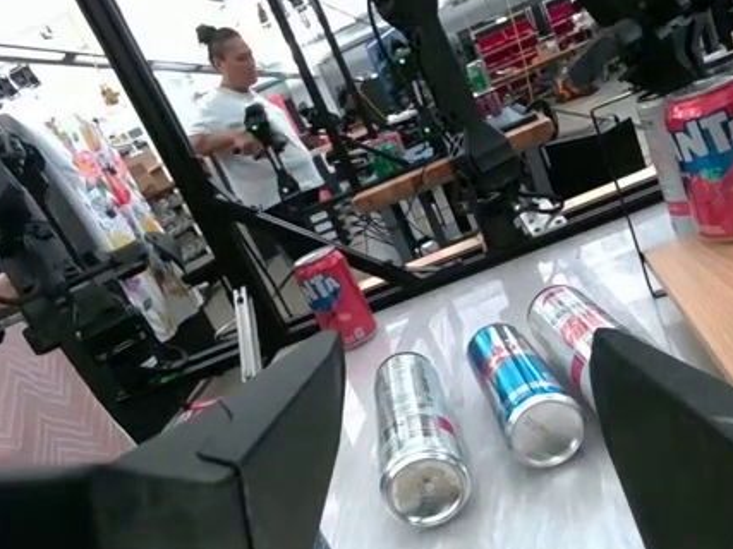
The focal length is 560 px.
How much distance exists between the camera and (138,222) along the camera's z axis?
3.671 meters

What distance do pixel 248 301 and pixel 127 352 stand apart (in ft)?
0.776

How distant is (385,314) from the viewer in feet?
2.534

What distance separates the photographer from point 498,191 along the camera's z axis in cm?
72.7

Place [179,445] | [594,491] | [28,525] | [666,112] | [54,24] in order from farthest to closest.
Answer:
[54,24], [666,112], [594,491], [179,445], [28,525]

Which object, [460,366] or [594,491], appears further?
[460,366]

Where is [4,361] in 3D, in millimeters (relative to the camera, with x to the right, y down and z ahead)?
(-1554, 373, 2532)

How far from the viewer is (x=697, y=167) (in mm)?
392

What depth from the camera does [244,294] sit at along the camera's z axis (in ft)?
2.758

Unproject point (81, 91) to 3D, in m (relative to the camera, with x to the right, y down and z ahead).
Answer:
(-1.775, -1.148, 3.600)

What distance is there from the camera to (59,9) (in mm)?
3478

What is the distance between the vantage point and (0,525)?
0.133 ft

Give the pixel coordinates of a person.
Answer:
[244, 103]

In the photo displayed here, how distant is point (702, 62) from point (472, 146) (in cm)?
30.8

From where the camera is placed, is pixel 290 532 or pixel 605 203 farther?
pixel 605 203

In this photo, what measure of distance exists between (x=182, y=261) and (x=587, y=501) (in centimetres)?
357.4

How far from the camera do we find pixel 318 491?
8.8 centimetres

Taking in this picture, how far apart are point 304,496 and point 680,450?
0.052 meters
